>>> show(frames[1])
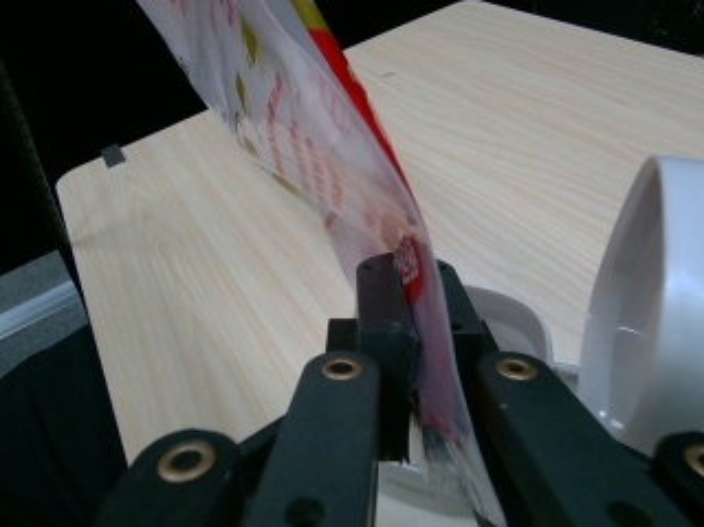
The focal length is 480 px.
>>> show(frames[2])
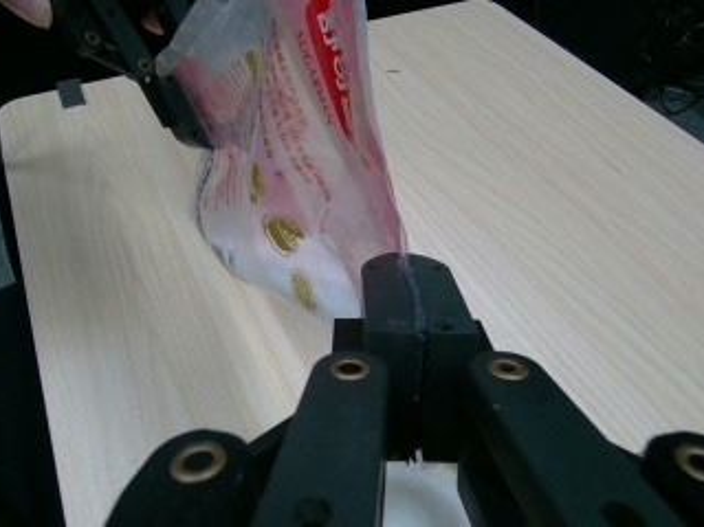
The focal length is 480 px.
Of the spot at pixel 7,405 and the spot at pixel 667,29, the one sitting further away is the spot at pixel 667,29.
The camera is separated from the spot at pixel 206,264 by 13.7 inches.
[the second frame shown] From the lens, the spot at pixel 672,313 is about 13.4 inches away.
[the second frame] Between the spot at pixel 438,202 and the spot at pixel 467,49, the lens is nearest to the spot at pixel 438,202.
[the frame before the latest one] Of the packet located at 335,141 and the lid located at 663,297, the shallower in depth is the lid.
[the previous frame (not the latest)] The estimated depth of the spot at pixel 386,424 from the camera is 3.2 inches.
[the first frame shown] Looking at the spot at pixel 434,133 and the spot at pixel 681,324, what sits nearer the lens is the spot at pixel 681,324.
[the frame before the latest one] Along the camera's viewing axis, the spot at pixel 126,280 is 15.1 inches out.
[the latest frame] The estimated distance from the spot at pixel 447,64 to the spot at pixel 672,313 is 13.4 inches.
